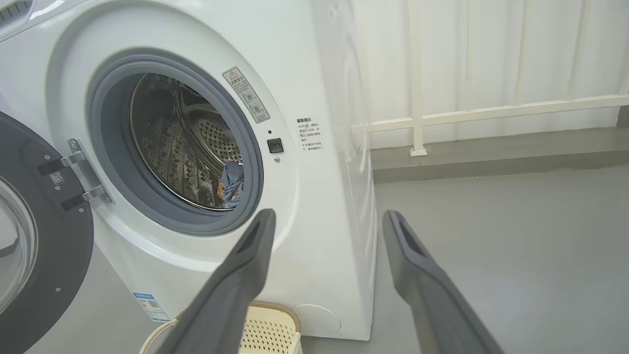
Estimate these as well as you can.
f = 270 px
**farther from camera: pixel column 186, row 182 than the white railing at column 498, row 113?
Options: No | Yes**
No

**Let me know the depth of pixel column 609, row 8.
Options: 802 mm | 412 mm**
802 mm

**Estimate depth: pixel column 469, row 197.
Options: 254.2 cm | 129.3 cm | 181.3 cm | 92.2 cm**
92.2 cm

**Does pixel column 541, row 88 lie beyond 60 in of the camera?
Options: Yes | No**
No

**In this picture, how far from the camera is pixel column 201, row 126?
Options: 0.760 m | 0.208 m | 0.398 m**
0.760 m

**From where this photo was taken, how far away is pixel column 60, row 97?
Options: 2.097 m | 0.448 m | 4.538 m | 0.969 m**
0.448 m

